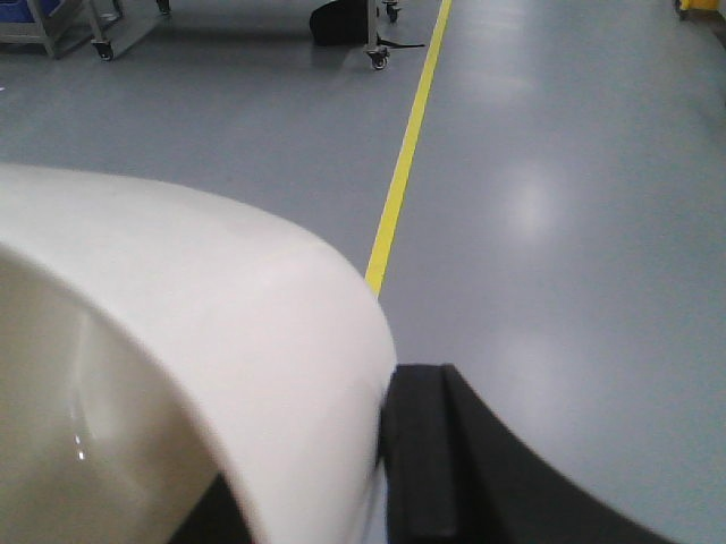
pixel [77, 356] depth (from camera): 0.5 ft
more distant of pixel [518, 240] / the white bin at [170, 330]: Pixel [518, 240]
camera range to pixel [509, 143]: 6.8 ft
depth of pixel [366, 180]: 6.3 ft
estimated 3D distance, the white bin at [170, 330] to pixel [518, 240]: 5.5 ft
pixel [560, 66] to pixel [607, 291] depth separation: 3.5 ft
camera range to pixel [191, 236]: 0.3 ft
